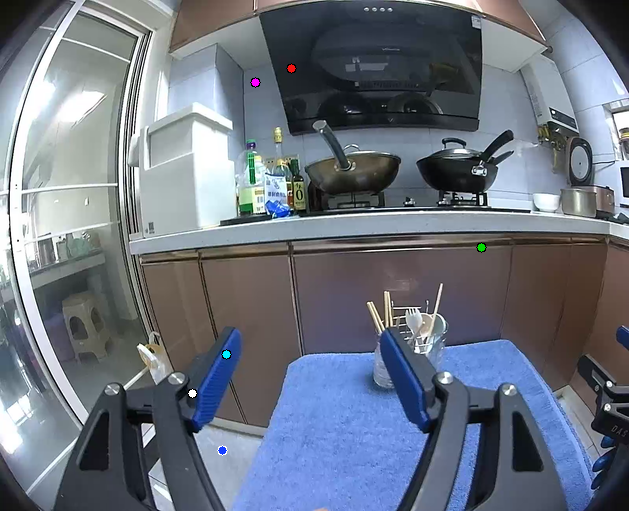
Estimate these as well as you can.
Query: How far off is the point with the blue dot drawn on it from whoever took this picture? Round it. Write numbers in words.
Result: Sixty-eight centimetres
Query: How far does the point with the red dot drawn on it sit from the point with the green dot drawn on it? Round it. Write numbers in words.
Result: Eighty-eight centimetres
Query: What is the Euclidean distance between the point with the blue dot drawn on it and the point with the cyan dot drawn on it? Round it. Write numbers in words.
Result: Ninety-four centimetres
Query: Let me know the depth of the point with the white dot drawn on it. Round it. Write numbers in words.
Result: Seven centimetres
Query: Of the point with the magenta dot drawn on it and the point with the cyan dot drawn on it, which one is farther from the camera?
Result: The point with the magenta dot drawn on it
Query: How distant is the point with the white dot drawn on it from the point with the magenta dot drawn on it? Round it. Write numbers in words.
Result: One hundred thirty-three centimetres
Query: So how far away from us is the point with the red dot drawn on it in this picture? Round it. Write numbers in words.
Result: Sixty-nine centimetres
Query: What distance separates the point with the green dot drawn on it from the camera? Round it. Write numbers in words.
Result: Forty-six centimetres
